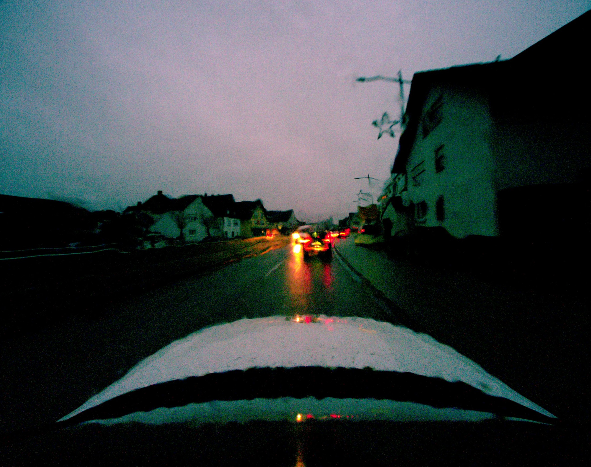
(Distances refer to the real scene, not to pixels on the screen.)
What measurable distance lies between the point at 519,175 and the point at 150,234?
4496 centimetres

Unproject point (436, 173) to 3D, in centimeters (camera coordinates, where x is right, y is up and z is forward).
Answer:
(834, 351, 1345)

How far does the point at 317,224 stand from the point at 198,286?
7.83m

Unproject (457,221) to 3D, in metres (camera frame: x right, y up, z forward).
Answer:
(8.22, 0.54, 11.55)

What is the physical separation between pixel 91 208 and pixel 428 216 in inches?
924

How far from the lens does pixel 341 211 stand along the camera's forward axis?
2298 centimetres

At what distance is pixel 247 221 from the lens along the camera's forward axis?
6731 cm

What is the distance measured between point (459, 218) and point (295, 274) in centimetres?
914

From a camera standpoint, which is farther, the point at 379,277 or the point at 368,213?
the point at 368,213

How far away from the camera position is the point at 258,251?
1883 cm

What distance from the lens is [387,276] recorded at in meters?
7.11

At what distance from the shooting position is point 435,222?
14.0 m

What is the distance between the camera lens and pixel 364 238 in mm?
21953

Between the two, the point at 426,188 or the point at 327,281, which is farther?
the point at 426,188

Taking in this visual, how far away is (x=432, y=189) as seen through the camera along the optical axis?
14.1m

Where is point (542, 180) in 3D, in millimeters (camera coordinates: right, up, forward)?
(9285, 1953, 8453)

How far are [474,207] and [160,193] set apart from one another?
48430mm

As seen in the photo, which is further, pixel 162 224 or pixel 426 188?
pixel 162 224

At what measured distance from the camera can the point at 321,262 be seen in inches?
513

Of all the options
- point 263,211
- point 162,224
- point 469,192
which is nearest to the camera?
point 469,192

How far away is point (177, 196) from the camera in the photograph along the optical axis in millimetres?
44468

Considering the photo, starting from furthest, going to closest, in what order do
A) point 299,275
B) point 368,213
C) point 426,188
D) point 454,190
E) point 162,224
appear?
point 162,224
point 368,213
point 426,188
point 454,190
point 299,275

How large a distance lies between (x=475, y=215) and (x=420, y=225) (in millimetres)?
6522
